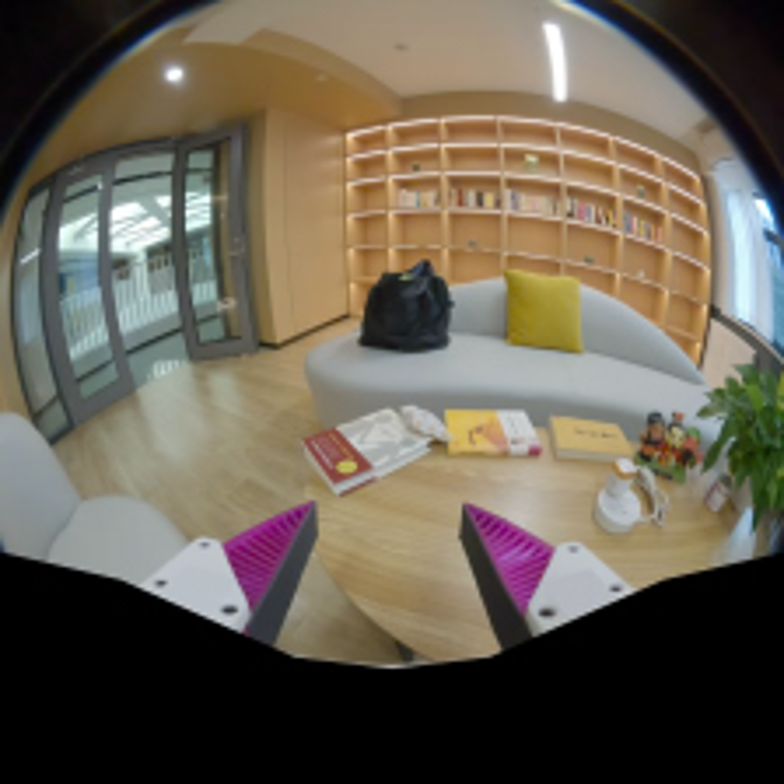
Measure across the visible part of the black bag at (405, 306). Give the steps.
True size ~ 34.4 cm
Opposite edges: (365, 306), (449, 306)
Apparent size = 449 - 365 = 84 px
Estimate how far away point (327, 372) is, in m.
1.124
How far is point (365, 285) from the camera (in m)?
3.096
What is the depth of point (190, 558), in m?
0.077
